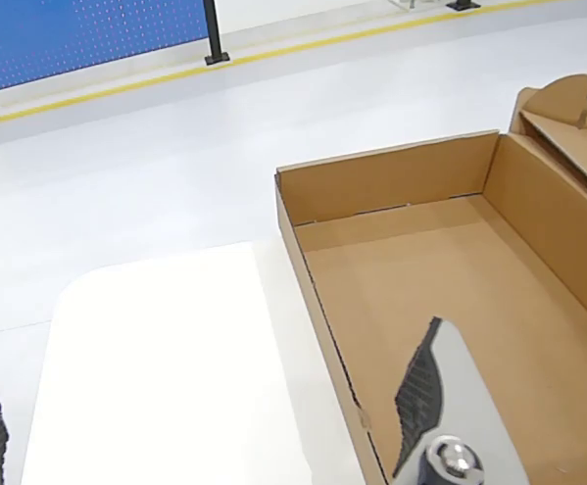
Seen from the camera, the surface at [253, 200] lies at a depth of 167.1 centimeters.
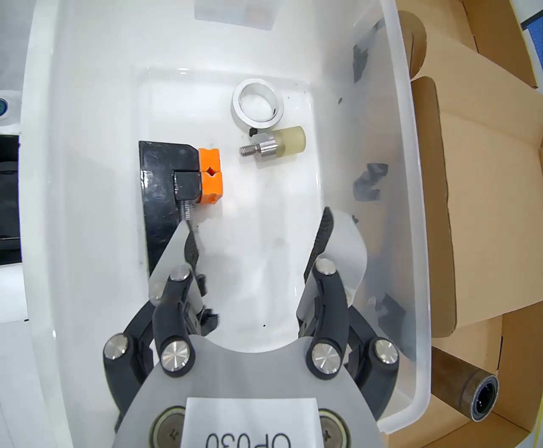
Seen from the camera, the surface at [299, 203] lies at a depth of 19.5 centimeters.
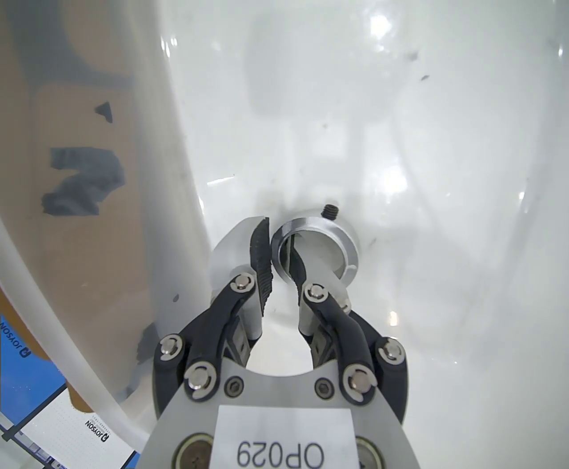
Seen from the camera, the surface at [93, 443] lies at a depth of 190.6 centimeters.
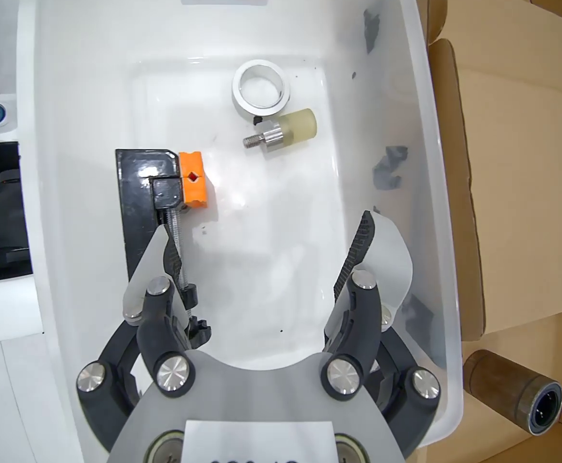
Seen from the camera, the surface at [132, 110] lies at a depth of 17.7 centimeters.
